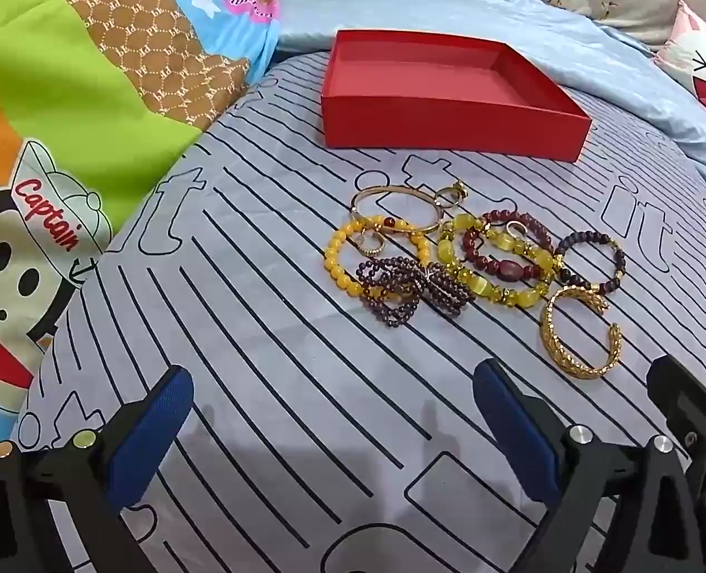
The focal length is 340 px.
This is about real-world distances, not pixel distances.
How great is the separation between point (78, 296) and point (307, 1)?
28.86 inches

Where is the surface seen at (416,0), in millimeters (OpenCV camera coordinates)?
(158, -638, 567)

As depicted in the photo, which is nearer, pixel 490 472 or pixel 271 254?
pixel 490 472

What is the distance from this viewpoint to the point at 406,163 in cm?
25.5

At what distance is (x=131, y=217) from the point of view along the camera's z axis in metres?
0.228

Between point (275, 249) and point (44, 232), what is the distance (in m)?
0.207

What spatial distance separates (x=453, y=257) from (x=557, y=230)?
3.70 inches

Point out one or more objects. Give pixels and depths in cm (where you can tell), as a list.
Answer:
- empty red box [447,131]: 24.9 cm
- striped grey bed sheet [274,376]: 16.3 cm
- thin gold bangle [394,200]
- yellow bead bracelet [338,259]
- open gold cuff [581,337]: 17.0 cm
- knotted dark garnet strand [414,290]

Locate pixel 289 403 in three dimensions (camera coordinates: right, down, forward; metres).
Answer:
(-0.029, 0.056, 0.155)

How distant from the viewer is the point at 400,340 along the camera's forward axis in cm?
17.4

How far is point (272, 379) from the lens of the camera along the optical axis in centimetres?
16.2

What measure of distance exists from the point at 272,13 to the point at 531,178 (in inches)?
19.85

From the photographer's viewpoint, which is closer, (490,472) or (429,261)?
(490,472)

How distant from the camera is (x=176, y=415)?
0.099m

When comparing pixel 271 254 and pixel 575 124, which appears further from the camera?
pixel 575 124

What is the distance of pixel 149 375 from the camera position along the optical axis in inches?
6.26

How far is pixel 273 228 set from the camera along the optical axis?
0.218 metres

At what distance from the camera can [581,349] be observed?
166 millimetres
